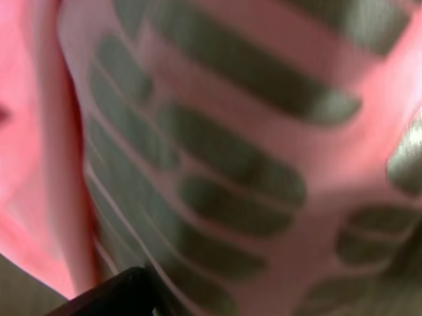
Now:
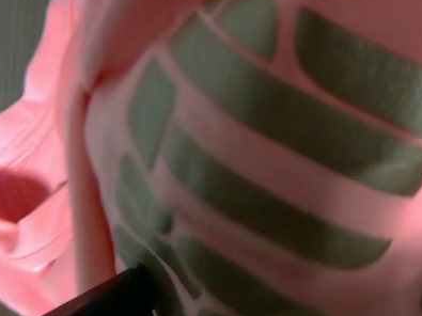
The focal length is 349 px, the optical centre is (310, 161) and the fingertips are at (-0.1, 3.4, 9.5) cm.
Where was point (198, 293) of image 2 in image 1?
[178, 158]
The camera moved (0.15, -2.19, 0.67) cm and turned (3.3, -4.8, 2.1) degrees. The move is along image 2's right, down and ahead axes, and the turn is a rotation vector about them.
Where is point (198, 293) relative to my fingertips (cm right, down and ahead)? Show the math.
Match in image 1: (178, 158)
Lens distortion: small
Corrected for the turn = (178, 158) rotated by (-3.3, 4.8, -2.1) degrees = (211, 182)
Parallax in y = 182 - 293 = -111 px
Pixels from centre = 182 - 161 = 21 px
Depth = (focal length * move down - pixels from centre * move ahead) / parallax = (349 * (-2.19) - 21 * 0.67) / (-111) = (-764.31 - 14.07) / (-111) = -778.38 / (-111) = 7.0 cm
Right of the camera = (x - centre x) * depth / focal length = (198 - 310) * 7.0 / 349 = -2.2 cm
Down from the camera = (y - centre y) * depth / focal length = (293 - 161) * 7.0 / 349 = 2.6 cm
From the fingertips = (right, down, depth) - fingertips = (-2.2, 2.6, 7.0) - (-0.1, 3.4, 9.5) = (-2.1, -0.8, -2.5) cm
Between the fingers? maybe
